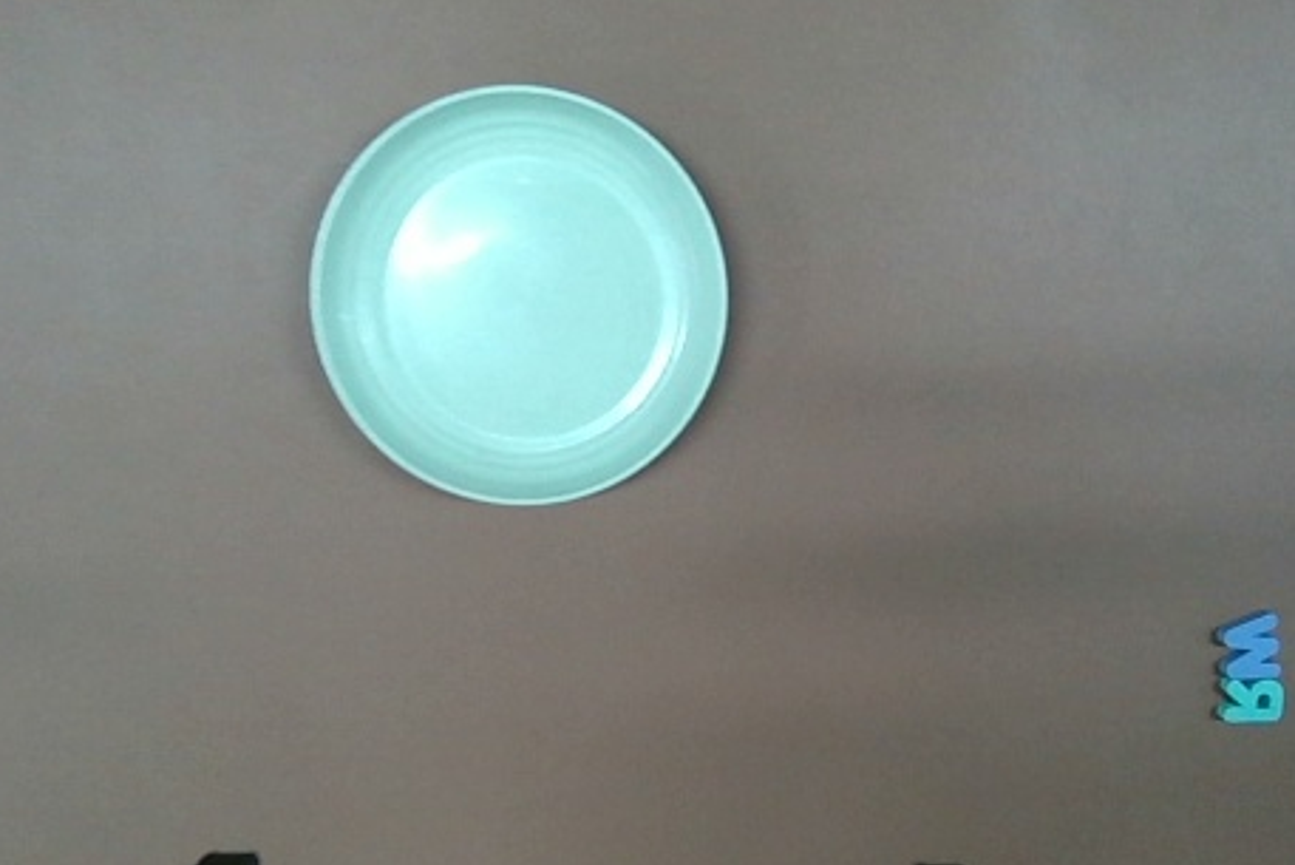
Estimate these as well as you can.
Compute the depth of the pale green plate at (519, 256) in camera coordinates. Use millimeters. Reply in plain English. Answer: The distance between the lens and the pale green plate at (519, 256) is 546 mm.
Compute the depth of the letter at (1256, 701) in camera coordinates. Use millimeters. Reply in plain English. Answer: The distance between the lens and the letter at (1256, 701) is 623 mm.
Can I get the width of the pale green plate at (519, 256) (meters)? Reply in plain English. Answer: Width-wise, the pale green plate at (519, 256) comes in at 0.199 m.
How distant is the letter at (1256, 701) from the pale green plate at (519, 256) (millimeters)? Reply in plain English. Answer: A straight line from the pale green plate at (519, 256) to the letter at (1256, 701) would be 479 mm long.
